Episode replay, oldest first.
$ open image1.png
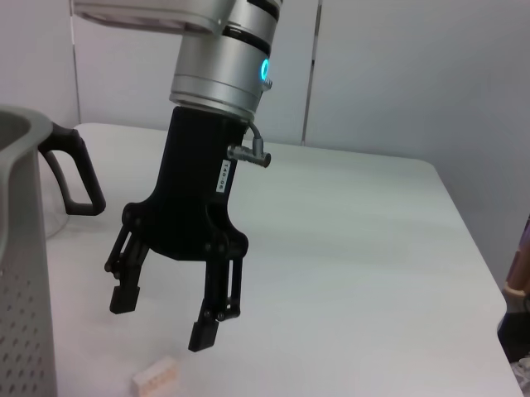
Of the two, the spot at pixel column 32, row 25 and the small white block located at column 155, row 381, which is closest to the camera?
The small white block located at column 155, row 381.
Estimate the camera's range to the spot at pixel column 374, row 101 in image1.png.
81.2 centimeters.
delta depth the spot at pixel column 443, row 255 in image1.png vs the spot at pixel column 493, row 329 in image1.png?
10.7 centimeters.
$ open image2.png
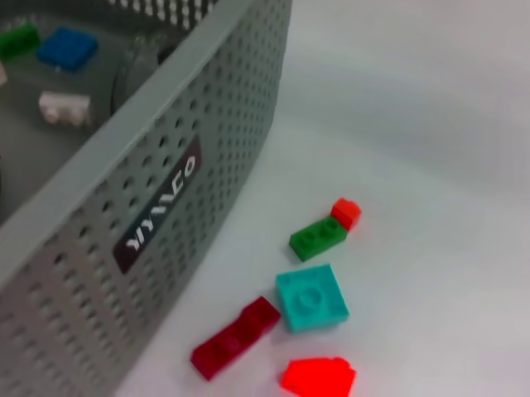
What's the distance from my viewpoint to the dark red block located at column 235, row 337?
25.7 centimeters.
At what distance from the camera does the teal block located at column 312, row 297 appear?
27.1 centimeters.
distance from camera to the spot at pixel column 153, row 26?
36.6 centimeters.
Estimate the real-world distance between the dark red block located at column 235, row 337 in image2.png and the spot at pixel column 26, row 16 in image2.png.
29.8 centimeters.
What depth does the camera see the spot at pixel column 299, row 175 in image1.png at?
72.0 centimeters.
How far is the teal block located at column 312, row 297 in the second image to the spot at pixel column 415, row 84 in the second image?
20.9 centimeters.
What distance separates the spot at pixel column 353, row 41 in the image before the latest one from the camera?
77.4 centimeters.
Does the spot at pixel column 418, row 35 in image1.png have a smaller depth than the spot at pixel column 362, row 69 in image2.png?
No.
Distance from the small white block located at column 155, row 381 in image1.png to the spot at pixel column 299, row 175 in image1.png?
42.1 centimeters.
